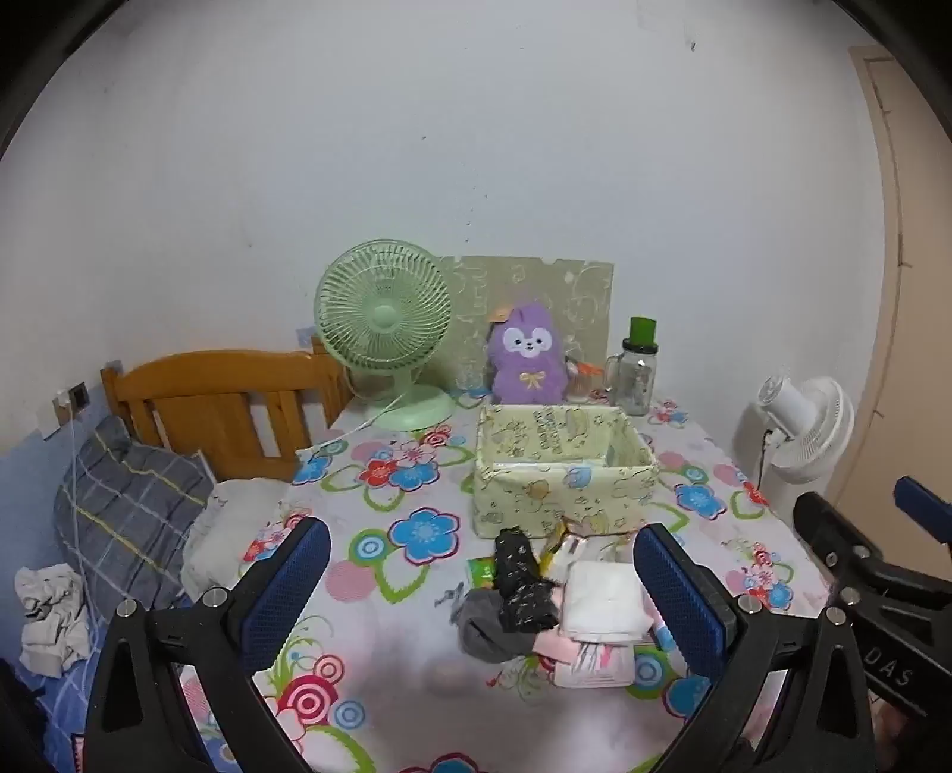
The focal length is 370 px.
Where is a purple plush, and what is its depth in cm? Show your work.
Pixel: (523, 347)
Edge pixels: (491, 360), (562, 351)
Apparent size = sqrt((562 - 491)^2 + (360 - 351)^2) = 72 px
Real size: about 13.9 cm
Distance from the camera = focal length * real size / apparent size = 370 * 13.9 / 72 = 71.4 cm
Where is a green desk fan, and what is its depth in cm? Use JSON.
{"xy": [381, 301], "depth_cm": 49.9}
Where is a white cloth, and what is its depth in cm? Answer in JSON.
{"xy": [603, 607], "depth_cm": 27.2}
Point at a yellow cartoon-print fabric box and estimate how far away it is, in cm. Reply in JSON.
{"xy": [540, 484], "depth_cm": 35.6}
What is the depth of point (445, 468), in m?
0.535
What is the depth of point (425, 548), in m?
0.393
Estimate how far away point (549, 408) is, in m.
0.490
